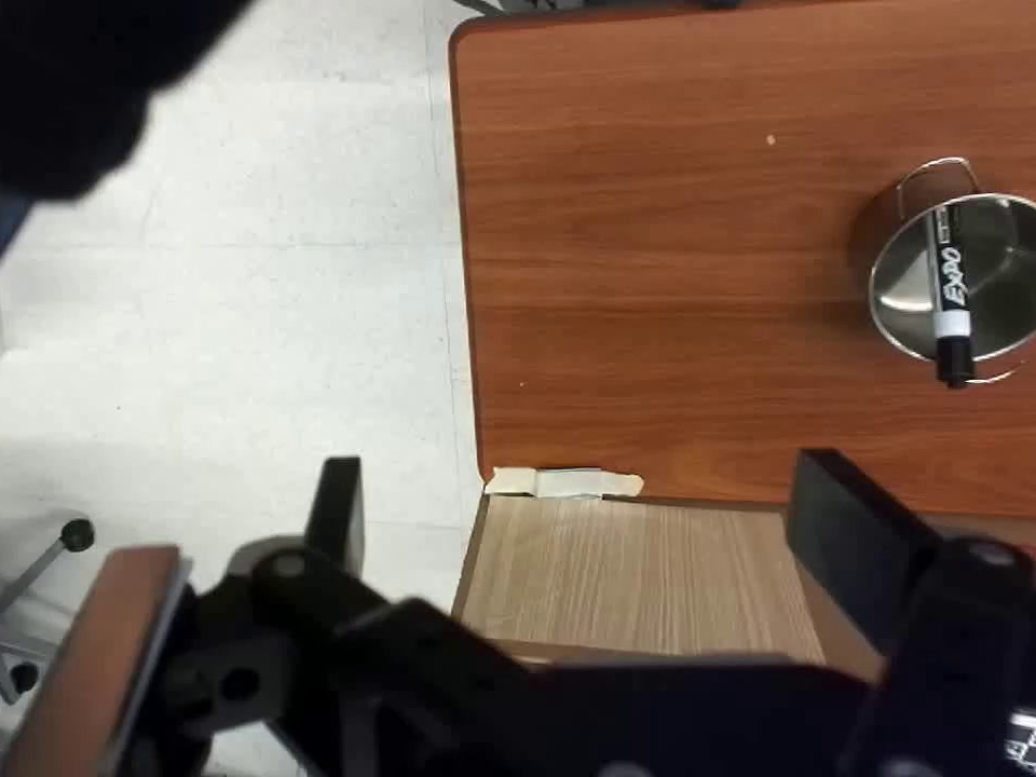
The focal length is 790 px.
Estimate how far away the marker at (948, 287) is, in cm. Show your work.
Actual size ≈ 10.5 cm
Opposite edges: (941, 207), (957, 388)
Size in pixels = sqrt((957 - 941)^2 + (388 - 207)^2) = 182 px
Depth = focal length * actual size / size in pixels = 790 * 10.5 / 182 = 45.6 cm
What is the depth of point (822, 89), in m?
0.467
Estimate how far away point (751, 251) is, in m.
0.520
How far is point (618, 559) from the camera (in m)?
0.588
